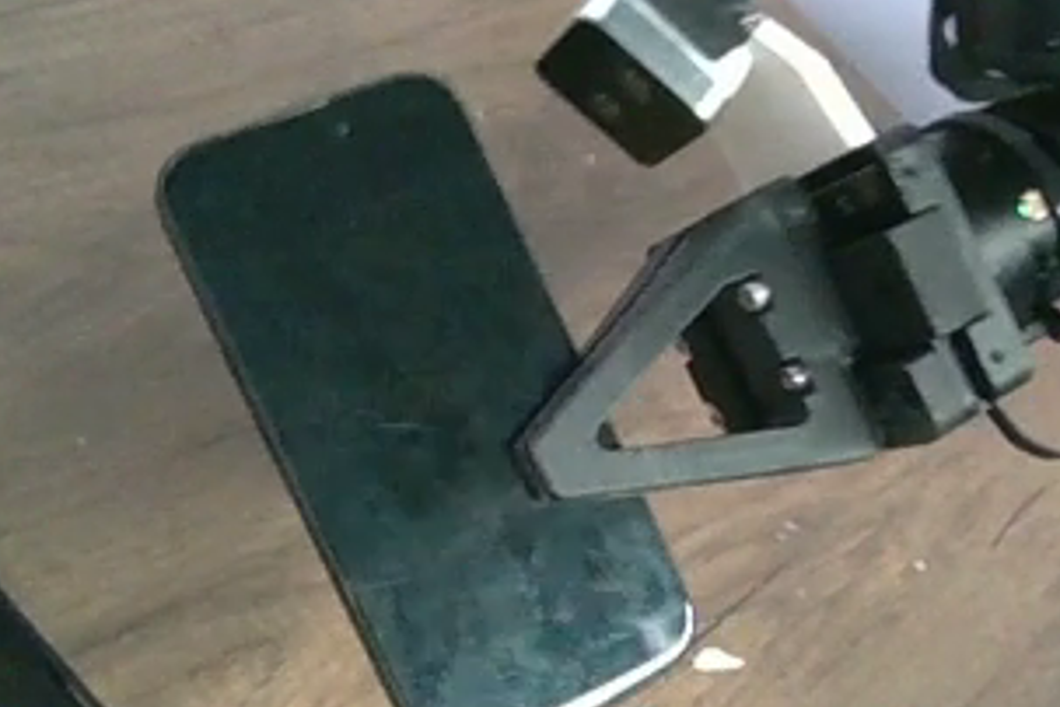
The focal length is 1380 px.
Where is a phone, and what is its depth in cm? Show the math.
Position in the image: (351, 253)
Opposite edges: (288, 483), (573, 349)
Size in pixels = √((573 − 288)² + (483 − 349)²) = 315 px
Actual size ≈ 6.8 cm
Distance from the camera = focal length × actual size ÷ size in pixels = 1380 × 6.8 ÷ 315 = 29.8 cm
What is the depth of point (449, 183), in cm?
30.0
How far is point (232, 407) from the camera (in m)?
0.436
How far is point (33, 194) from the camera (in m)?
0.448
